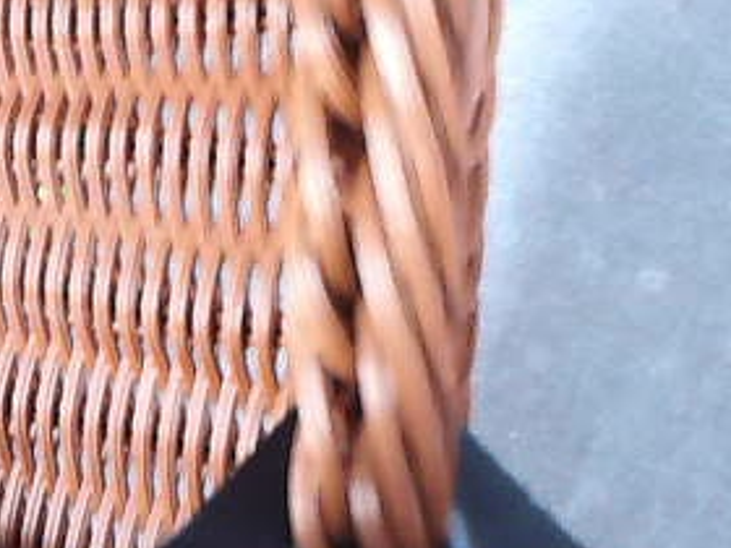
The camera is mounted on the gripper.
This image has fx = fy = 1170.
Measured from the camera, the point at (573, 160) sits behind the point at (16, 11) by 27.5 cm.
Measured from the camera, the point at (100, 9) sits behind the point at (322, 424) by 11.1 cm.
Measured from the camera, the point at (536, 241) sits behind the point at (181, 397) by 29.2 cm.
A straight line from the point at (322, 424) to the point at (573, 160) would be 41.0 cm long.
